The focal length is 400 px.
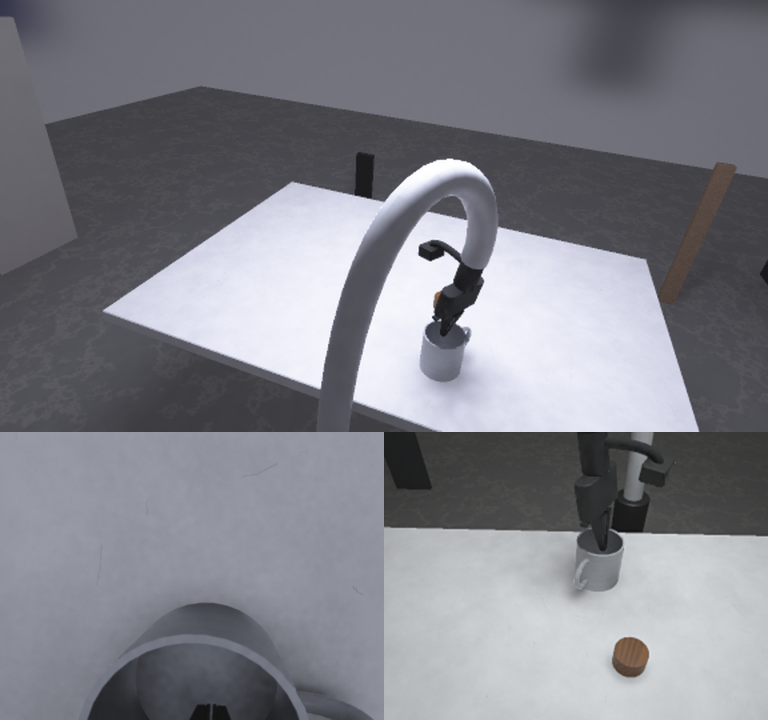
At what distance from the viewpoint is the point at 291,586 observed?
0.713 ft

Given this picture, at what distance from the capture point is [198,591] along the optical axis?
22.2cm

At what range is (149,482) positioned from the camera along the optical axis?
22.1cm

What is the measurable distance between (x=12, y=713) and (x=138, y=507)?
139 mm

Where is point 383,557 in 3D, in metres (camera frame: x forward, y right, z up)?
(0.212, 0.102, 0.010)

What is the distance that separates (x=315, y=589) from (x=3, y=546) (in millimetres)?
176

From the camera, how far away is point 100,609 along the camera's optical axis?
8.96 inches

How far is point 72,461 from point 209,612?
0.115m

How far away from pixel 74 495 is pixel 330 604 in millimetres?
152

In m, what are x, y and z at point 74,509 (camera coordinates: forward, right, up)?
(0.225, -0.065, 0.037)

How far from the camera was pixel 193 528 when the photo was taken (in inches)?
8.67

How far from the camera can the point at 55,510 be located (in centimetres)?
22.6

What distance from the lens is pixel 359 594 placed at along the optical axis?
0.703 ft

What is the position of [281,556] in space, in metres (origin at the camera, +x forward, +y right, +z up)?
(0.217, 0.048, 0.011)

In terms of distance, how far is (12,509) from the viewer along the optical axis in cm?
22.9

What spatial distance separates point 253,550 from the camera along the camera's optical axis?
0.218 metres
